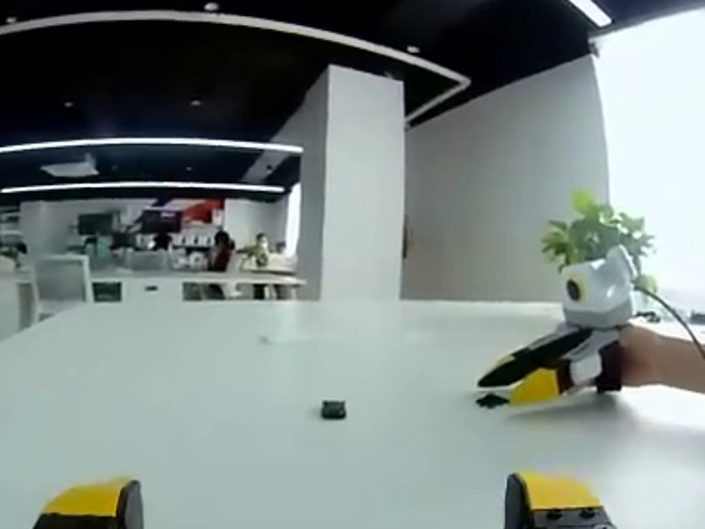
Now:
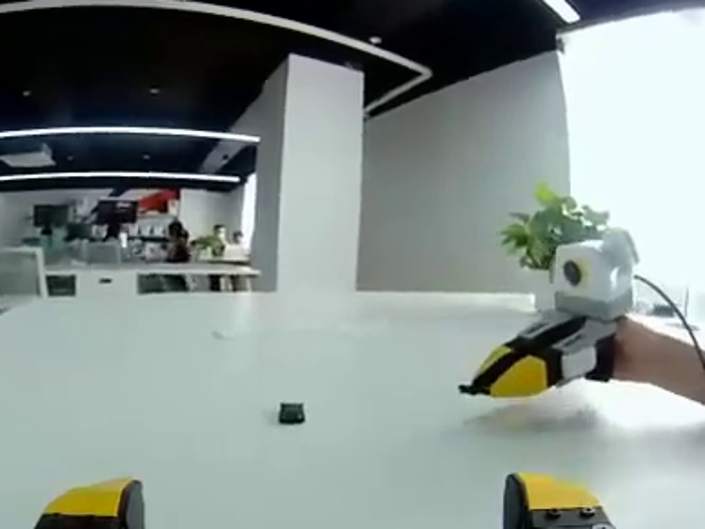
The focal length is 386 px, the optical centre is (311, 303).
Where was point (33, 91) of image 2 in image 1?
[74, 103]
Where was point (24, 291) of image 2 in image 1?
[70, 297]
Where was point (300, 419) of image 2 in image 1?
[342, 415]
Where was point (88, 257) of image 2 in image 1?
[133, 265]
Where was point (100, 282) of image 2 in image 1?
[146, 289]
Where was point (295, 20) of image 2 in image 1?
[331, 31]
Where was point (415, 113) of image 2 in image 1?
[455, 122]
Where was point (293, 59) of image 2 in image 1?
[333, 69]
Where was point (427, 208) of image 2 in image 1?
[470, 217]
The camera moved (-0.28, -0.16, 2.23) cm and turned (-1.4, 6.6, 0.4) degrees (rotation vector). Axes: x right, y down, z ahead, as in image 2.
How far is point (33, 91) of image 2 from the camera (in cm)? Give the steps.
Match in image 1: (74, 103)
Lens distortion: too large to triangulate
Depth ≈ 277.1 cm
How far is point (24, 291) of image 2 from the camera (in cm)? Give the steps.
Match in image 1: (70, 297)
Lens distortion: too large to triangulate
Depth ≈ 190.4 cm
